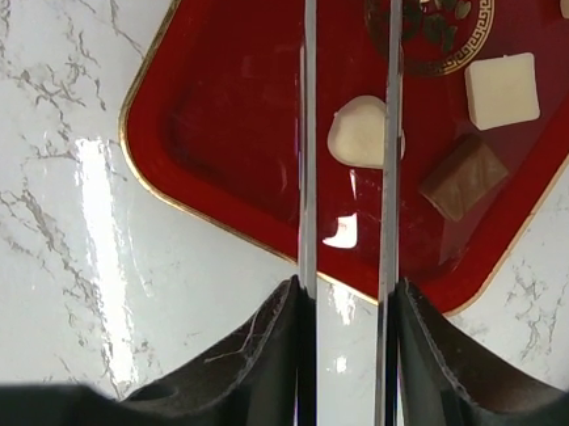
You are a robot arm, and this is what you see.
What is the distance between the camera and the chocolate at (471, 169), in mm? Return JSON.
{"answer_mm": 218}
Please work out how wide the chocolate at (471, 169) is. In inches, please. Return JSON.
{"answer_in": 0.9}
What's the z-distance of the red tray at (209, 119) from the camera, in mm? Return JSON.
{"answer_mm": 214}
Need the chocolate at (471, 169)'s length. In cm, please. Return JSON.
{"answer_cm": 3.3}
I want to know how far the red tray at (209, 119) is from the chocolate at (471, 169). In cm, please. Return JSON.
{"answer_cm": 11.2}
